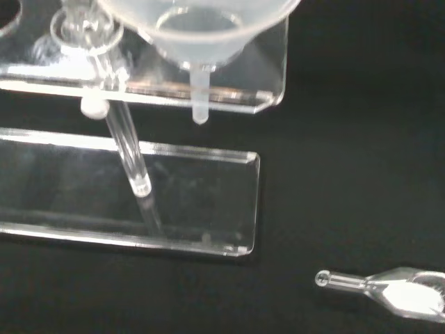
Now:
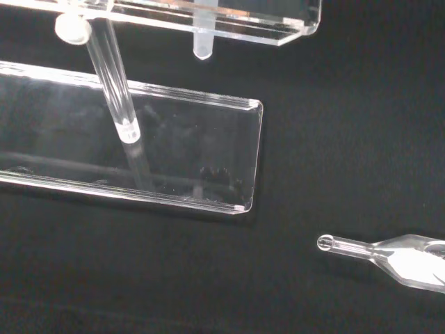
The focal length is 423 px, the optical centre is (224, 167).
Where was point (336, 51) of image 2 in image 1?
[323, 106]
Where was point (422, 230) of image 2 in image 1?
[413, 263]
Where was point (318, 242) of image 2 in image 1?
[316, 278]
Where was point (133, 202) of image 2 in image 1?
[146, 249]
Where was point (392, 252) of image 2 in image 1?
[386, 285]
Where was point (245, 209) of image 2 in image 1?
[247, 251]
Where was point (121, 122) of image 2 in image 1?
[134, 178]
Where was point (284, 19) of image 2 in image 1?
[258, 91]
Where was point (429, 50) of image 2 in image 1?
[407, 100]
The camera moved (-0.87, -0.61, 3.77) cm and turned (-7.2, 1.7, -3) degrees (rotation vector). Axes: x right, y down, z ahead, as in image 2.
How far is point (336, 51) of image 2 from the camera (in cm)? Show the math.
Same point in image 1: (323, 106)
Lens distortion: small
Corrected for the turn = (323, 106) rotated by (7.2, -1.7, 3) degrees = (317, 56)
Parallax in x = 317 - 336 = -19 px
Pixels from centre = 317 - 224 = 93 px
Depth = (focal length * move right - pixels from centre * move ahead) / parallax = (423 * (-0.87) - 93 * 3.77) / (-19) = (-368.01 - 350.61) / (-19) = -718.62 / (-19) = 37.8 cm
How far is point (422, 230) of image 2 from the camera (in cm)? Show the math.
Same point in image 1: (413, 263)
Lens distortion: small
Corrected for the turn = (413, 263) rotated by (7.2, -1.7, 3) degrees = (391, 217)
Parallax in x = 391 - 422 = -31 px
Pixels from centre = 391 - 224 = 167 px
Depth = (focal length * move right - pixels from centre * move ahead) / parallax = (423 * (-0.87) - 167 * 3.77) / (-31) = (-368.01 - 629.59) / (-31) = -997.6 / (-31) = 32.2 cm
